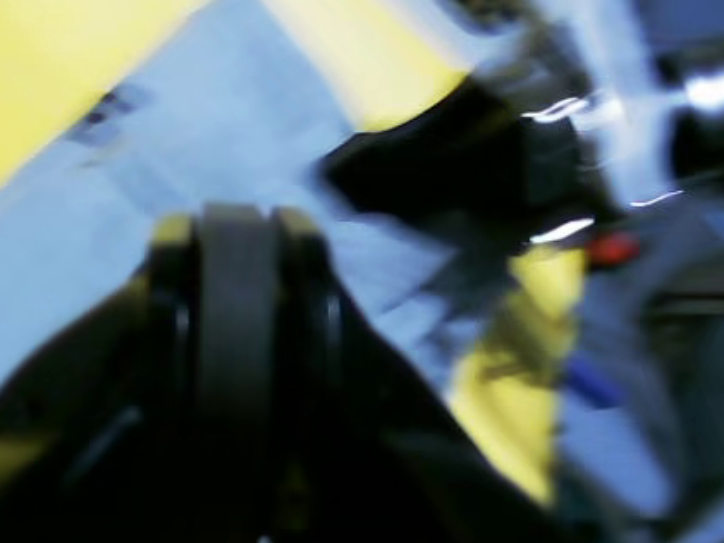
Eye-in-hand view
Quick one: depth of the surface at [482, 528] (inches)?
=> 2.8in.
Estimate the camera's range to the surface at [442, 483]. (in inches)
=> 3.0in.
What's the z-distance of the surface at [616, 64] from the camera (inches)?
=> 15.5in.
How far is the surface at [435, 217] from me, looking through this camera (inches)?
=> 16.3in.
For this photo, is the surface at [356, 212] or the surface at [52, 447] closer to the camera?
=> The surface at [52, 447].
